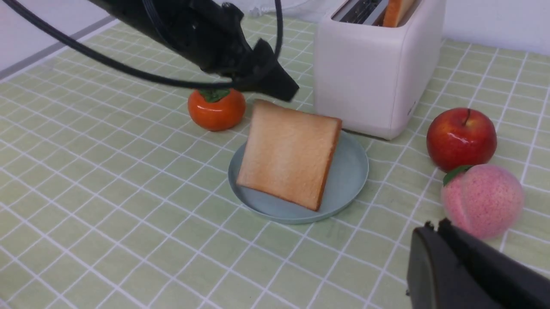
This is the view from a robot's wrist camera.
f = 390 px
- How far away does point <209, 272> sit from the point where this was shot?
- 43 centimeters.
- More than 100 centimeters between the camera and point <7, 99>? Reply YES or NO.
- NO.
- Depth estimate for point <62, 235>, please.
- 50 centimeters.
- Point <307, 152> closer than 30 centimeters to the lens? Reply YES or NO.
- NO.
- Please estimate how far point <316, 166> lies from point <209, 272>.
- 17 centimeters.
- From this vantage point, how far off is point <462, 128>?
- 46 centimeters.
